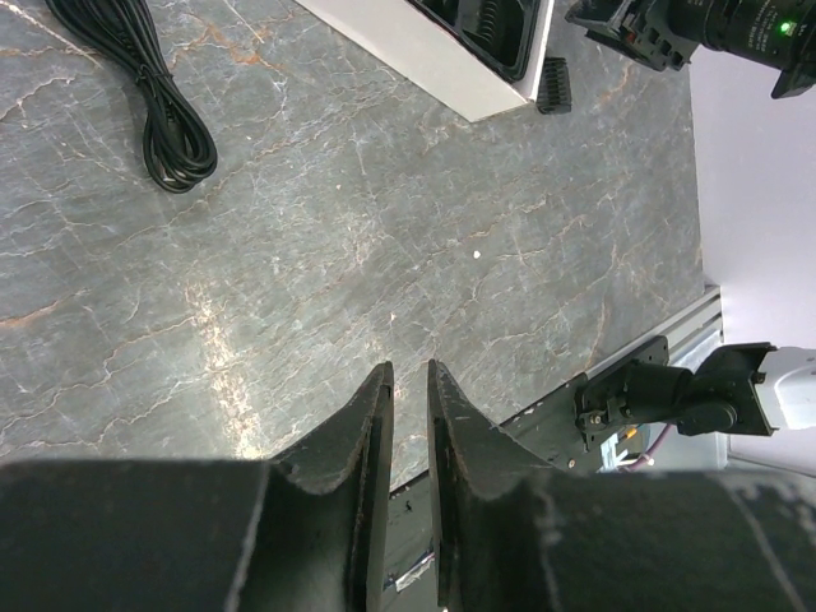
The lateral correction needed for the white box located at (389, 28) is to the left.
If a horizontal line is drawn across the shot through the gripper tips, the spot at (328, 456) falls below it.
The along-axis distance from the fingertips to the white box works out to 0.247 metres.
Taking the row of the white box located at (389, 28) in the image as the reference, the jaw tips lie below it.
